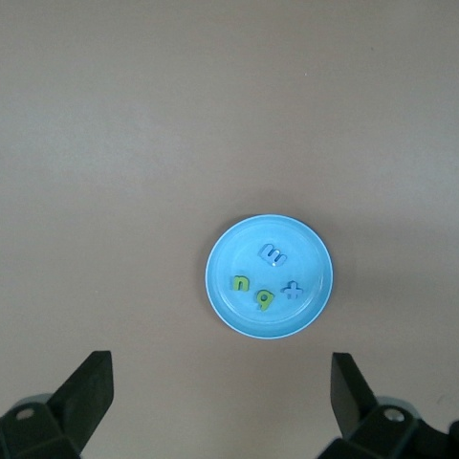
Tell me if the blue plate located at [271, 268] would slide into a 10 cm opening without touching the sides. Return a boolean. false
